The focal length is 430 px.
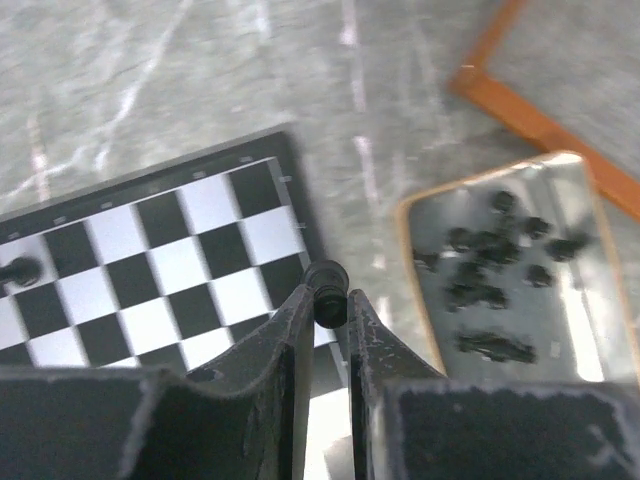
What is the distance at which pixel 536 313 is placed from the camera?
294mm

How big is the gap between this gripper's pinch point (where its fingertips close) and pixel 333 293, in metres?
0.009

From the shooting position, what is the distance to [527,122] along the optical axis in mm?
267

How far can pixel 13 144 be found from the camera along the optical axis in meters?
0.308

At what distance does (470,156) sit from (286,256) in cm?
14.4

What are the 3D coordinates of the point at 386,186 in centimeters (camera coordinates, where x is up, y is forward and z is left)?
(3.7, 29.8, -4.7)

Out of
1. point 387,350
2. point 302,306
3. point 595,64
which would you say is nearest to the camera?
point 387,350

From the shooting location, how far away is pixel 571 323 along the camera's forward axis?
293 millimetres

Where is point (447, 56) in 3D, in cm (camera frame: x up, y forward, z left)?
(12.7, 29.2, -8.8)

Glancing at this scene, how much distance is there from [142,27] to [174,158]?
9.1 cm

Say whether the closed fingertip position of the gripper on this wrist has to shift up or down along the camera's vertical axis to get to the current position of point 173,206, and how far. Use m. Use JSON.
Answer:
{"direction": "up", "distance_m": 0.040}

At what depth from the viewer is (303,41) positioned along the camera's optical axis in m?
0.296

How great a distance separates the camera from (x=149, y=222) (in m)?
0.289

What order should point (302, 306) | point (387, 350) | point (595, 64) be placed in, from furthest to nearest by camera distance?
point (595, 64)
point (302, 306)
point (387, 350)

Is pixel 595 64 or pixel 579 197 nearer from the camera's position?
pixel 579 197

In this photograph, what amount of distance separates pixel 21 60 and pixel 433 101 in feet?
0.923

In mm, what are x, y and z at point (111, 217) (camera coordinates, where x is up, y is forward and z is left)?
(15, 290, 135)

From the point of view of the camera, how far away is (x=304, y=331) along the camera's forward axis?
109mm

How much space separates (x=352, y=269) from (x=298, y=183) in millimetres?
70

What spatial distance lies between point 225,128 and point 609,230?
28.0 cm

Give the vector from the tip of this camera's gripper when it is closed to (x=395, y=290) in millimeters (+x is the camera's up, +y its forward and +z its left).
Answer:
(-17, 152, -49)

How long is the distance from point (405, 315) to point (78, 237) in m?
0.225

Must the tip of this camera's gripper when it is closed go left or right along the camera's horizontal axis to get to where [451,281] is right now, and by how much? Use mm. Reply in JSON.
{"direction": "right", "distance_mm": 87}

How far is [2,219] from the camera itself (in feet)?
1.018

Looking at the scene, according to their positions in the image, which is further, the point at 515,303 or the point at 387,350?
the point at 515,303

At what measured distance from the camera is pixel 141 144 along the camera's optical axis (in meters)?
0.304

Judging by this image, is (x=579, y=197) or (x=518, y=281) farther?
(x=518, y=281)
